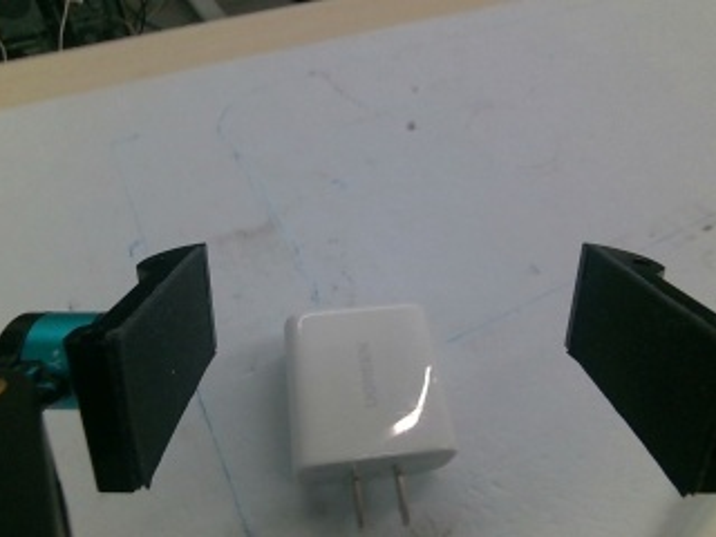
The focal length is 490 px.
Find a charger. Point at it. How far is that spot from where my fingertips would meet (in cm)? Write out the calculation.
Where the fingertips would meet: pixel (393, 295), depth: about 11.2 cm
Charger: pixel (370, 419), depth: about 13.1 cm
Ahead = object depth - fingertip depth = 13.1 - 11.2 = 1.9 cm
Right of the fingertips: about -0.4 cm
Down from the fingertips: about 3.5 cm
Distance = sqrt(ahead^2 + right^2 + down^2) = sqrt(1.9^2 + (-0.4)^2 + 3.5^2) = 4.0 cm
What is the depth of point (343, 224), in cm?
20.9
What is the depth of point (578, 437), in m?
0.160
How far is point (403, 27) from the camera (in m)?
0.311
